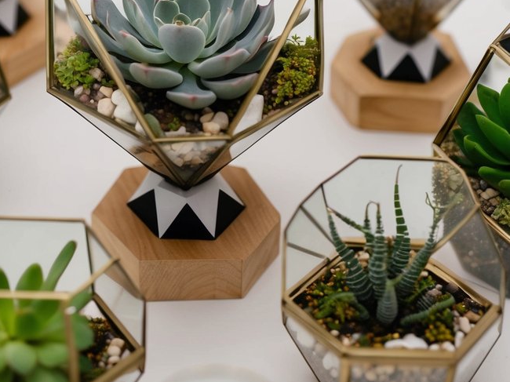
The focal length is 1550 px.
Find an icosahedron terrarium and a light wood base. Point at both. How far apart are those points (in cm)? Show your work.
Icosahedron terrarium: at (181, 52), depth: about 93.6 cm
Light wood base: at (191, 256), depth: about 96.2 cm
Gap in the image plane: about 12.7 cm
Depth gap = 96.2 - 93.6 = 2.6 cm
Straight-line distance = sqrt(gap in the image plane^2 + depth gap^2) = sqrt(12.7^2 + 2.6^2) = 13.0 cm
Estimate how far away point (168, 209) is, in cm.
97.0
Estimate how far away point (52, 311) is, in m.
0.85
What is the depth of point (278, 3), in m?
0.97
